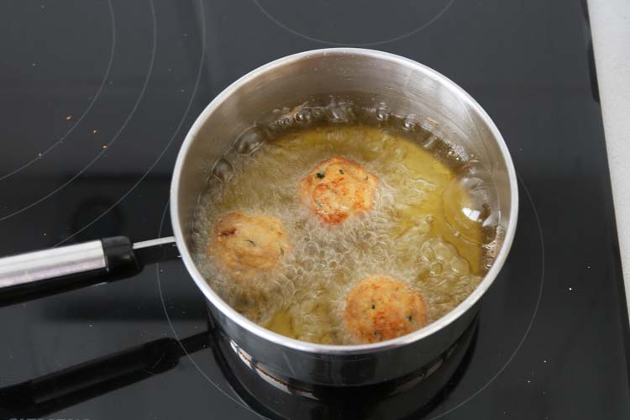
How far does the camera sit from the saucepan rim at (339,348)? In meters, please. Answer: The depth is 0.480 meters.
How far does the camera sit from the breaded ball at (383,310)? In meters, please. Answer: The depth is 0.538 meters.
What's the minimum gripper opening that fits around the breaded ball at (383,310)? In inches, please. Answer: About 1.6 inches, judging by the image.
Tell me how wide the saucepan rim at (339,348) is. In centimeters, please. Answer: It's about 16.1 centimeters across.
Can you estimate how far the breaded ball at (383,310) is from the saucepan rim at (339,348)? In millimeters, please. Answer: approx 64 millimeters
